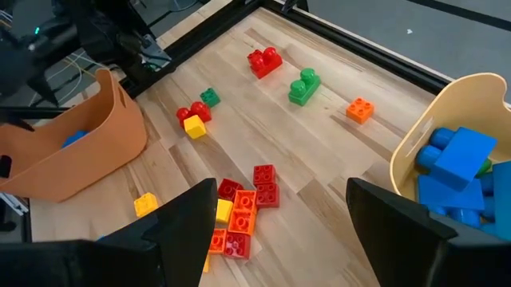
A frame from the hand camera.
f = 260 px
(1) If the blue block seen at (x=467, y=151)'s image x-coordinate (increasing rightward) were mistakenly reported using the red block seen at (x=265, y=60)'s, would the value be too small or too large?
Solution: too small
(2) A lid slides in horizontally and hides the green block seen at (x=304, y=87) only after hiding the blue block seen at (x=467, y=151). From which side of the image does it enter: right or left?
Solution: right
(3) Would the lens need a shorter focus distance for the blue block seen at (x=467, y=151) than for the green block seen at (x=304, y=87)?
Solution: yes
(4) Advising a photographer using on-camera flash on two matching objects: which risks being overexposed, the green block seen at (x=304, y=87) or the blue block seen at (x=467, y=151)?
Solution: the blue block
